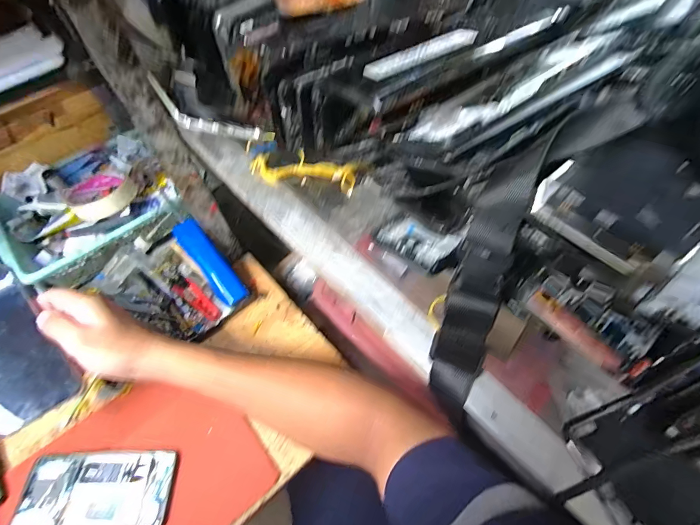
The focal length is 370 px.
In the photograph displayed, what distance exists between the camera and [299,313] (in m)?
0.508

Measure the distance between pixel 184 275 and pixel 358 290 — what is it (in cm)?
36.3

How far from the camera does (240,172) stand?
33.6cm

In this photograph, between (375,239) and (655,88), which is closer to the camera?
(655,88)

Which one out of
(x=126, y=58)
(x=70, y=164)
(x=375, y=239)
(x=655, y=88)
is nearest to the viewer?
(x=655, y=88)

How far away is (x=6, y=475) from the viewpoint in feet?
1.324

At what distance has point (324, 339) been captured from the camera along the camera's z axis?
48.4 centimetres

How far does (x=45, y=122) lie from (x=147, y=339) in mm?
391

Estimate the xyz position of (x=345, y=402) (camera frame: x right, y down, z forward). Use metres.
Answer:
(-0.004, 0.145, 0.379)

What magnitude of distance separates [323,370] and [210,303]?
209 mm

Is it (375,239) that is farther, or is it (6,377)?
(6,377)

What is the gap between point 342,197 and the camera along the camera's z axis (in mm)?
314

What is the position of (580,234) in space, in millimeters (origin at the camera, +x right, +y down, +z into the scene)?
(113, -14, 176)

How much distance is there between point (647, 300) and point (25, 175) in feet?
2.405

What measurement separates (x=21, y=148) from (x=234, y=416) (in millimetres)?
485

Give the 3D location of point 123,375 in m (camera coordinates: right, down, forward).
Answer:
(-0.211, 0.106, 0.355)

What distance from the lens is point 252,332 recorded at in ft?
1.621

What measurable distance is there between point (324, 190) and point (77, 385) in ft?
1.011

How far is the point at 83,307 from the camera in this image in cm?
36.6

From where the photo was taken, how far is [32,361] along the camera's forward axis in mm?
364

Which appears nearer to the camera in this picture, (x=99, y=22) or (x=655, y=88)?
(x=655, y=88)

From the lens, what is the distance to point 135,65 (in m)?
0.338

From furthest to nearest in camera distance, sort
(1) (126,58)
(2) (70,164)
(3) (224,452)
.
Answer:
(2) (70,164) > (3) (224,452) > (1) (126,58)
